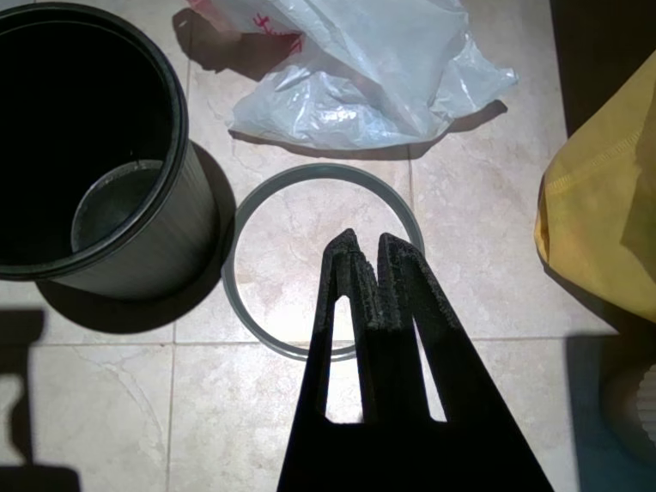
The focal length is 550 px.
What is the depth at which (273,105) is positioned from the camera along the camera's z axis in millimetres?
702

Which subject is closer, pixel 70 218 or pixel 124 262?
pixel 124 262

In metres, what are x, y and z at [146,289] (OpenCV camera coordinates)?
(-0.209, 0.050, 0.632)

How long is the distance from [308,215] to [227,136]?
0.526 ft

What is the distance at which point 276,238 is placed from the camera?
2.351ft

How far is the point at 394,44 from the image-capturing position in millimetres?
631

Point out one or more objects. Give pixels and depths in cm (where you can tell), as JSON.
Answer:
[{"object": "bin", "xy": [158, 245], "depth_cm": 53.3}, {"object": "hoop", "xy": [325, 167]}]

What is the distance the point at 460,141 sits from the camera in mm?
745

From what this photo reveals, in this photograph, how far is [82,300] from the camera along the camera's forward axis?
2.301 feet

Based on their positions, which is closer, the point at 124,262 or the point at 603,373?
the point at 124,262

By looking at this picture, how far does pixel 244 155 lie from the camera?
2.462 ft

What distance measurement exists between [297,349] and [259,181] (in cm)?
23.0

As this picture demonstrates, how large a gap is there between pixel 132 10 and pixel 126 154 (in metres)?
0.222

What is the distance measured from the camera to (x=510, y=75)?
67.8 cm

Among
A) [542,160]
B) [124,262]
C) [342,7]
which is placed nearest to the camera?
[124,262]

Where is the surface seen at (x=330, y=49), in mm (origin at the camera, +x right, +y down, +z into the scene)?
(2, -213, 610)

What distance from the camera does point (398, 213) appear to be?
0.717 meters

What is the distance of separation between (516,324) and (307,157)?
0.344 m
